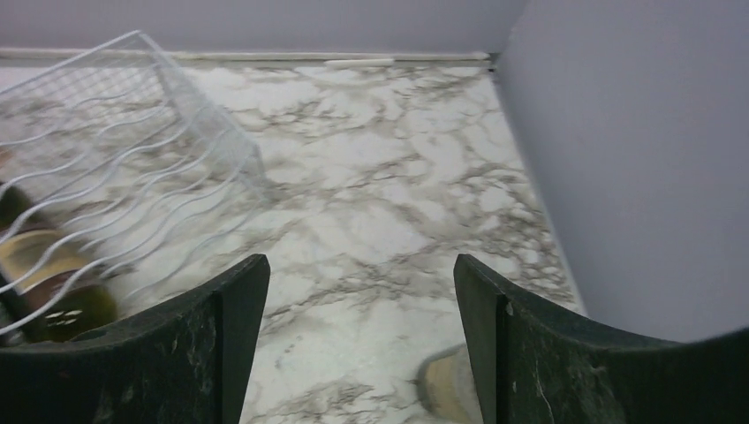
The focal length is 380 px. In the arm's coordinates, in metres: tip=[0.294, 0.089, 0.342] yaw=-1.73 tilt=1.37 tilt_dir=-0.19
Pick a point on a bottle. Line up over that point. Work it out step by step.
Bottle: pixel (84, 311)
Going straight down, the gripper lands at: (335, 367)
Error right in the picture ≈ -0.241 m
Error up in the picture ≈ 0.038 m
Picture right, in the arm's axes = (cos(yaw), sin(yaw)) = (cos(-1.73), sin(-1.73)) = (-0.159, -0.987)
Picture up, in the arm's axes = (-sin(yaw), cos(yaw)) = (0.987, -0.159)
Move = error right · picture right + error up · picture up = -0.241 · (-0.159, -0.987) + 0.038 · (0.987, -0.159) = (0.076, 0.232) m
Target = tip + move = (0.294, 0.089) + (0.076, 0.232) = (0.370, 0.321) m
Distance to move = √(0.076² + 0.232²) = 0.244 m
Lined up before the move (within 0.02 m)? 0.244 ≥ 0.02, so no
